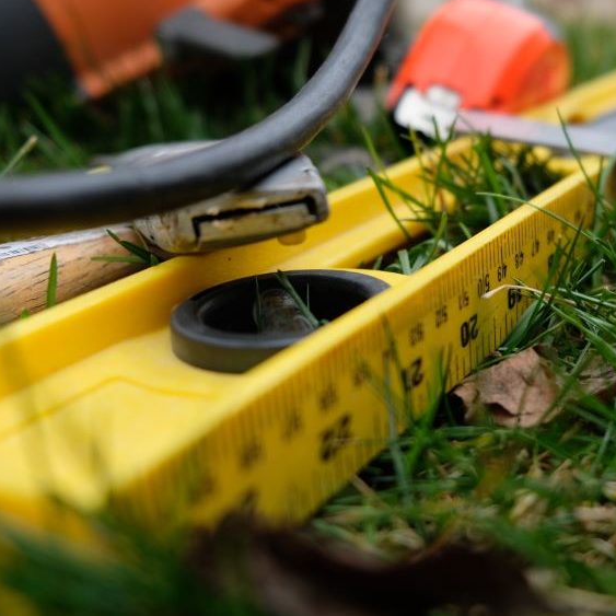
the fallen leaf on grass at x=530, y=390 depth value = 285 mm
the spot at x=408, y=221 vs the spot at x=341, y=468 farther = the spot at x=408, y=221
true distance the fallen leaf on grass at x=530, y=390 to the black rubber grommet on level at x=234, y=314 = 68 mm
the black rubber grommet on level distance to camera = 292 mm
